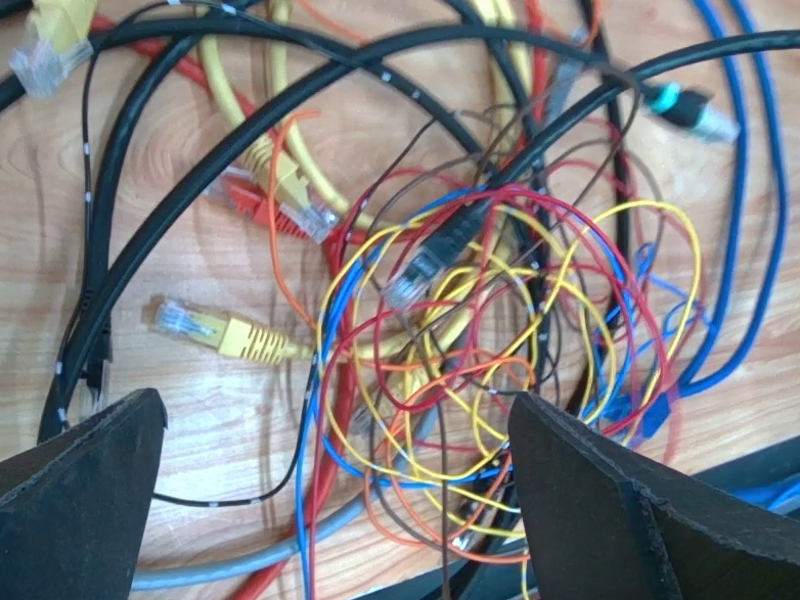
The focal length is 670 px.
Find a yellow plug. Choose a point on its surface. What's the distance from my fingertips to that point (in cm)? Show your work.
Where the fingertips would meet: pixel (335, 412), depth ≈ 14.9 cm
Yellow plug: pixel (245, 339), depth ≈ 22.0 cm
Ahead = object depth - fingertip depth = 22.0 - 14.9 = 7.1 cm
Right of the fingertips ≈ -3.0 cm
Down from the fingertips ≈ -1.5 cm
Distance = √(ahead² + right² + down²) = √(7.1² + (-3.0)² + (-1.5)²) = 7.9 cm
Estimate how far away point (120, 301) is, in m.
0.210
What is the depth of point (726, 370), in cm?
35.8
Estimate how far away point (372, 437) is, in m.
0.258
